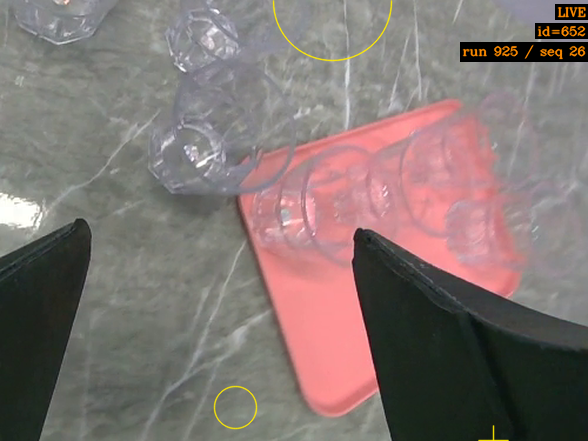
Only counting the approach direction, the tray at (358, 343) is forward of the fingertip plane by 6.7 centimeters.
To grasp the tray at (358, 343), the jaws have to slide right.
